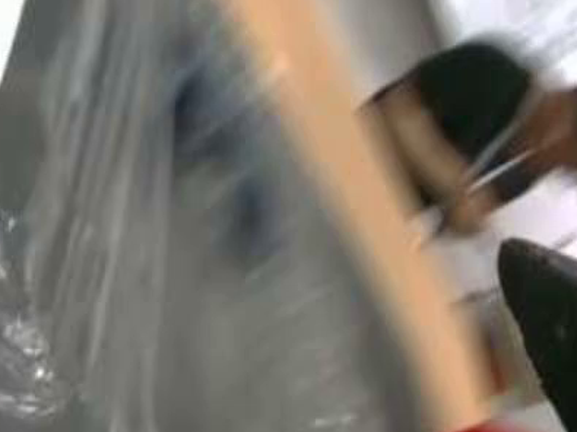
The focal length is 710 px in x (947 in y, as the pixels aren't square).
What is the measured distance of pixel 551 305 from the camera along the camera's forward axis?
115 millimetres

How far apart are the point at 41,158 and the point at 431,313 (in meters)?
0.573

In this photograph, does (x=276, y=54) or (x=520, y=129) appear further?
(x=520, y=129)

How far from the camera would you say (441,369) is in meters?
0.670

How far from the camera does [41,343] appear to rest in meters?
0.167

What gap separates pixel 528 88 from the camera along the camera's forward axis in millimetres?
2102

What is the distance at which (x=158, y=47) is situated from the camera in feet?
0.979

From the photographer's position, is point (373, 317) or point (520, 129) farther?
point (520, 129)

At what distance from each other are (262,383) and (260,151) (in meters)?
0.120

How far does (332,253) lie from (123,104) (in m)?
0.218

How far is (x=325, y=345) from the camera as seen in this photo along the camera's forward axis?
0.374 m

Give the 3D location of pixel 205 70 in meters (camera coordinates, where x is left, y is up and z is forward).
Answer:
(0.040, 0.052, 0.341)

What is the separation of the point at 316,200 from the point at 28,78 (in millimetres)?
272

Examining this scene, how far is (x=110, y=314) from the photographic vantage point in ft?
0.656

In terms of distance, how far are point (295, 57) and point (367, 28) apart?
275.2 cm

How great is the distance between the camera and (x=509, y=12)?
9.616 feet

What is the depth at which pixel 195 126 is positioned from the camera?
308 mm

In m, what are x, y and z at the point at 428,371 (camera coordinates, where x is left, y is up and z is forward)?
(-0.107, -0.093, 0.599)

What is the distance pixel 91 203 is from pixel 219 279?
0.267ft

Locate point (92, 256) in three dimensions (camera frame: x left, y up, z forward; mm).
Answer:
(57, -9, 201)
